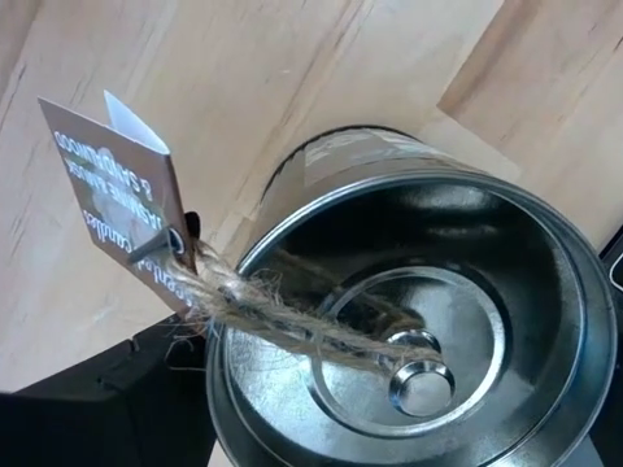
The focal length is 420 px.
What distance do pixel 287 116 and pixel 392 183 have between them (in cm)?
9.2

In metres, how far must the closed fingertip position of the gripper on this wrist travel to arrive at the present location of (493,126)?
0.09

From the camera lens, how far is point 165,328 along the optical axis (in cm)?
8.2

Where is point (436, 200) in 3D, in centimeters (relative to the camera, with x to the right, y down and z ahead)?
(2.2, -0.6, 7.3)

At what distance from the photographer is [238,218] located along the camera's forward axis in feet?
0.52

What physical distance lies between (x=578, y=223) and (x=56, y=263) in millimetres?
202

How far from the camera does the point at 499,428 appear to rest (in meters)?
0.09

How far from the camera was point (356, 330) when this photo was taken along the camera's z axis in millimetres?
76

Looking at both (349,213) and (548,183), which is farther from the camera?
(548,183)

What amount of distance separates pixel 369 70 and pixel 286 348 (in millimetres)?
106

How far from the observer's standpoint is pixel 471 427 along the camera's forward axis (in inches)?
3.42

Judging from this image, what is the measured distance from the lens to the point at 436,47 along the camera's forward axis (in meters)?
0.14

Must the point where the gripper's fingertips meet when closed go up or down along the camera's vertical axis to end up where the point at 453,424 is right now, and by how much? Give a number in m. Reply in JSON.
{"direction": "down", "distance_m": 0.021}

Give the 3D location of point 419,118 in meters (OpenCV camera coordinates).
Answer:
(0.039, -0.041, 0.148)

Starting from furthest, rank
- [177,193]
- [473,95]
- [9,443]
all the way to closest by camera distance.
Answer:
[473,95]
[177,193]
[9,443]

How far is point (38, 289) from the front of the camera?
0.17 metres

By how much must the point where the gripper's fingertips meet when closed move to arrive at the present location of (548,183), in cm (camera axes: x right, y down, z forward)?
(7.1, -4.0, 4.8)

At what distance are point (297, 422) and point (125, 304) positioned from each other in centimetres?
10.9

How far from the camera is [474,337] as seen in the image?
8.0 centimetres

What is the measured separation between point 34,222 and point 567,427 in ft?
0.57

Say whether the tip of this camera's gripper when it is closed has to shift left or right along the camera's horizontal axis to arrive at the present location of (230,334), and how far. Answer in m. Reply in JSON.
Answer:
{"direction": "left", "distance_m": 0.035}

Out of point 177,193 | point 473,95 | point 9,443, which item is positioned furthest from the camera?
point 473,95

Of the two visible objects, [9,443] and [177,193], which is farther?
[177,193]

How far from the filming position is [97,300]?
169mm

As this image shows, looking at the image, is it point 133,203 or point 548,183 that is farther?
point 548,183

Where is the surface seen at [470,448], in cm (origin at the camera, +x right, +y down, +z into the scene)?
(3.5, 4.7, 8.8)

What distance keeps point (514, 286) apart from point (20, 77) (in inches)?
6.27
